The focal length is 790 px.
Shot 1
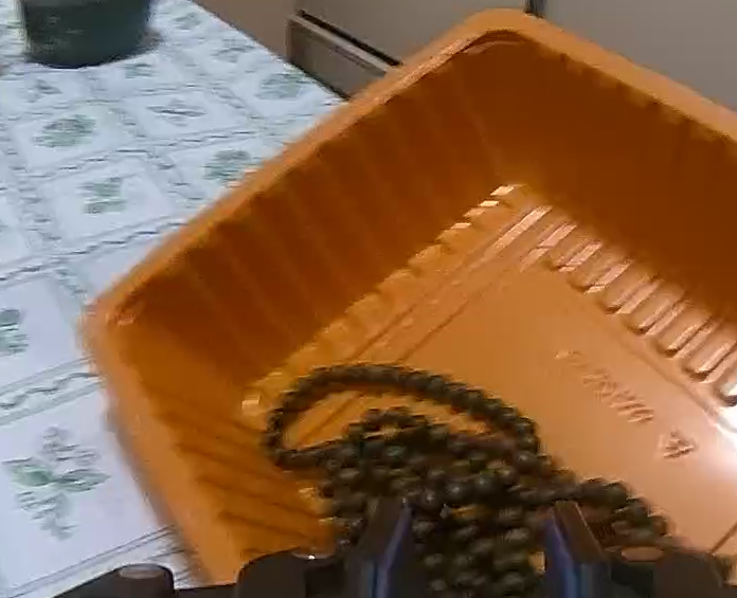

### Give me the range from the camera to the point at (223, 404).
About 294 millimeters

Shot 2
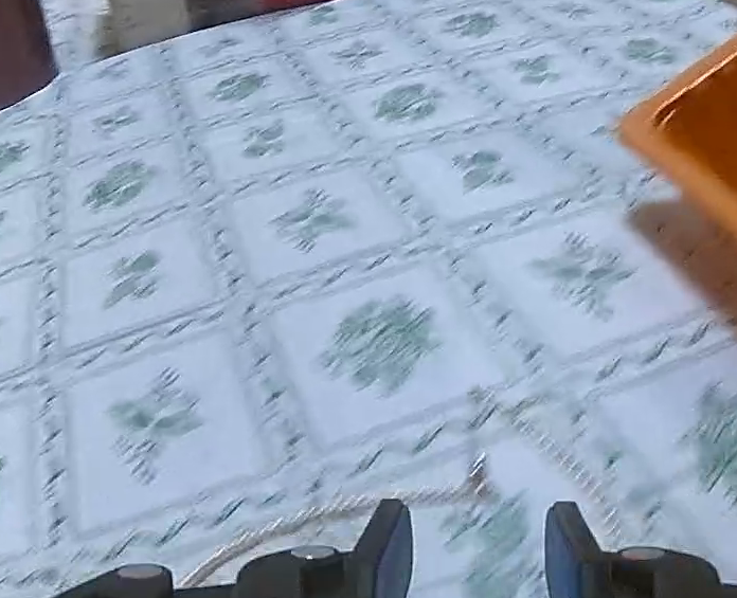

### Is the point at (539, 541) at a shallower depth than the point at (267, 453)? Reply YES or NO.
YES

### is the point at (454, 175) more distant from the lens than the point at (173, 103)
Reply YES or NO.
NO

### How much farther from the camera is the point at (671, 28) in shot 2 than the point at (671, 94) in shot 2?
About 213 millimeters

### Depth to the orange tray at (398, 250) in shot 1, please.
About 318 millimeters

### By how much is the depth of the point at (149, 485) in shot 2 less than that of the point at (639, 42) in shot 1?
973 millimeters

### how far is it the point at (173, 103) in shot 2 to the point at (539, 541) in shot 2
About 398 millimeters

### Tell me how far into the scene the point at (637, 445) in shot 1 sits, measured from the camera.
About 238 millimeters

